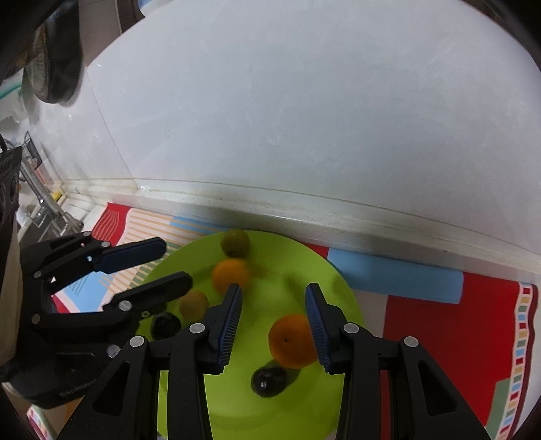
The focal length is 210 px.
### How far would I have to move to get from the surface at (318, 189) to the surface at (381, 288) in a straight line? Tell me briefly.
Best guess: 109 mm.

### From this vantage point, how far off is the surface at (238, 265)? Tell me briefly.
Depth: 180 mm.

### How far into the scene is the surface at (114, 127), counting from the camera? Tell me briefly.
About 174 mm.

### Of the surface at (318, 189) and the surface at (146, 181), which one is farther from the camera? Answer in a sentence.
The surface at (146, 181) sits farther back.

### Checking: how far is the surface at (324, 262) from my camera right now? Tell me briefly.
About 179 mm from the camera.

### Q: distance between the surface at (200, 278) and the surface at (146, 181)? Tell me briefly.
161 mm

